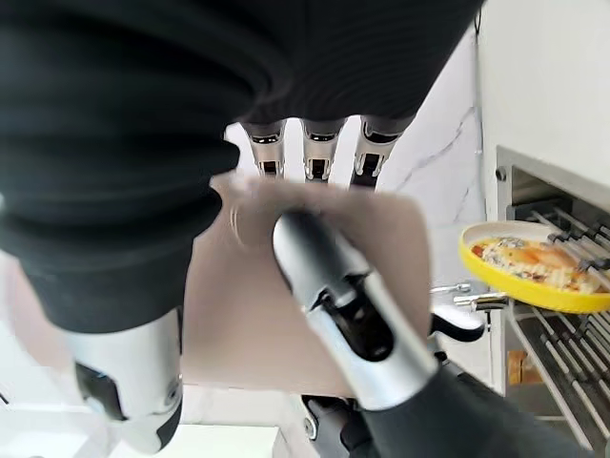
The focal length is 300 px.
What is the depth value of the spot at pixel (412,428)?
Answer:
4.4 in or so.
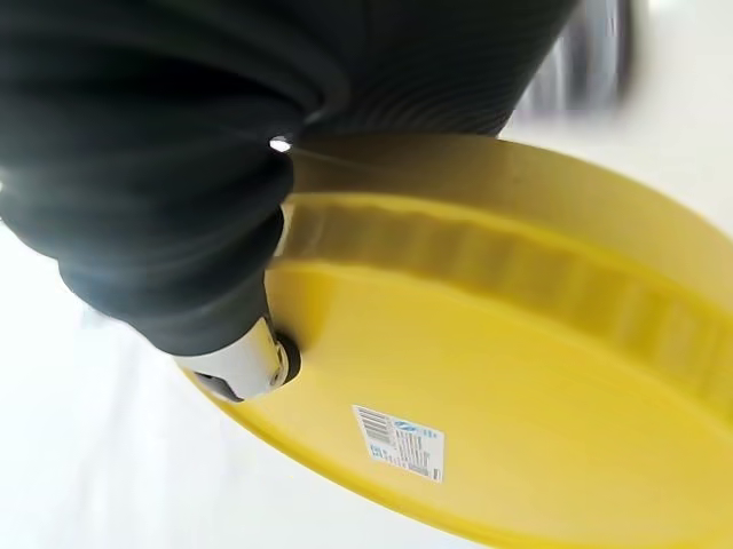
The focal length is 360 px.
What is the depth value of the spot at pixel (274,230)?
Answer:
2.5 in or so.
